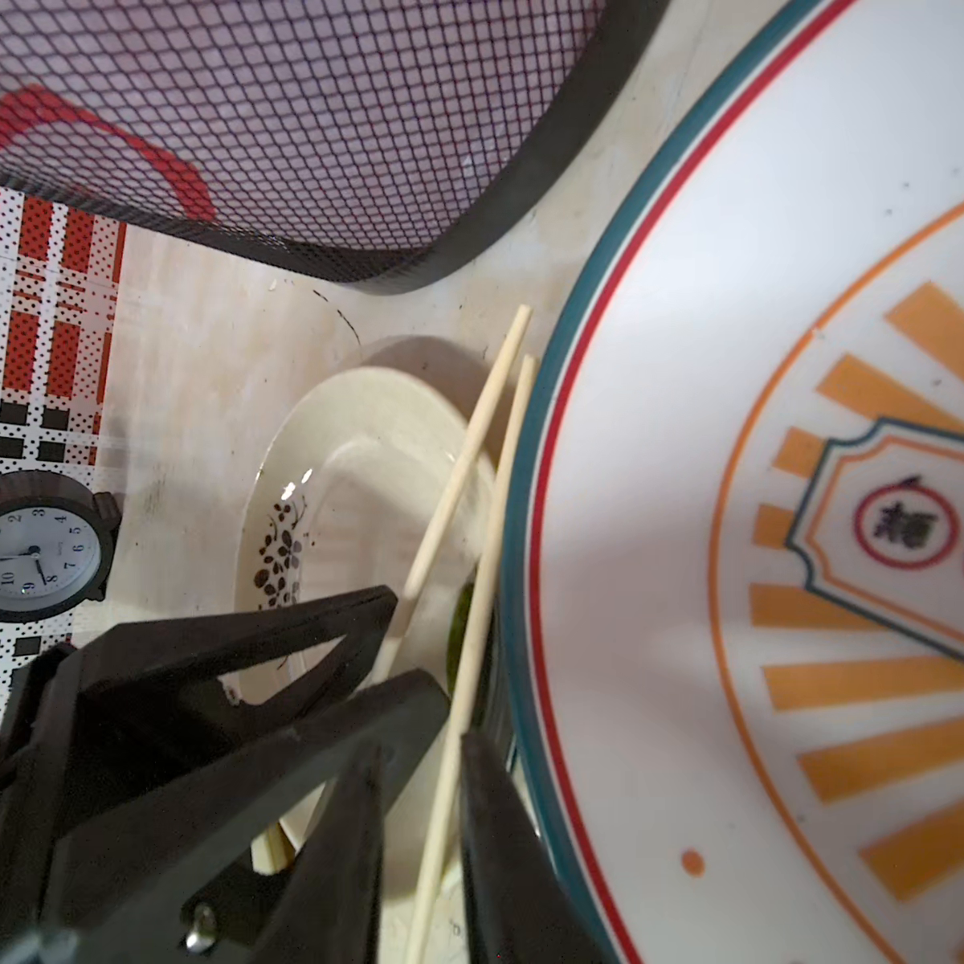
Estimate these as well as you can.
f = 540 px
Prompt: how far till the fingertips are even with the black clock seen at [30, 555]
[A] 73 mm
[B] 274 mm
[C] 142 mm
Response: B

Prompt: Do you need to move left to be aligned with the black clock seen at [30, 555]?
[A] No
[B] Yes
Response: B

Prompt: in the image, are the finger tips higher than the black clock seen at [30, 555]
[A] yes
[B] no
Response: B

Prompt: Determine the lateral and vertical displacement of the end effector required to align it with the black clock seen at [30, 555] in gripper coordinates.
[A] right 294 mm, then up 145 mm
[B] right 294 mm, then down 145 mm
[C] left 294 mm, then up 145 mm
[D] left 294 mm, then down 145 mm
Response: D

